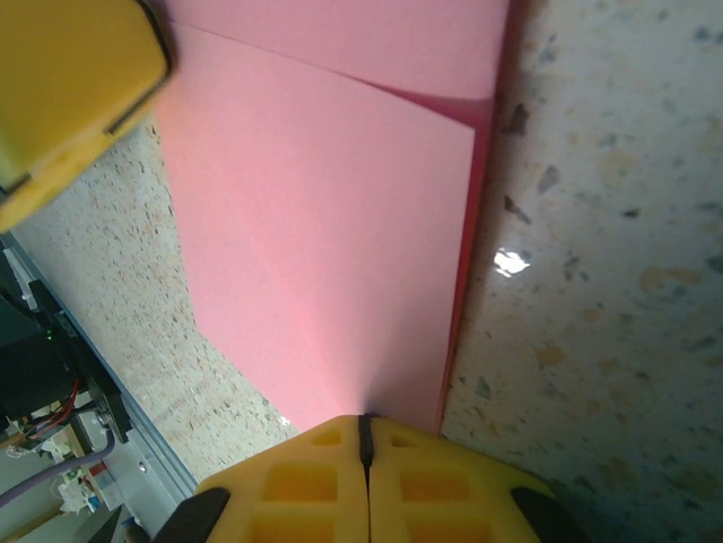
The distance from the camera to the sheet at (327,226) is 7.8 cm.
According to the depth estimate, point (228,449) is 18.0 cm from the camera.
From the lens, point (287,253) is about 9.1 cm away.
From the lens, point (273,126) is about 7.9 cm away.
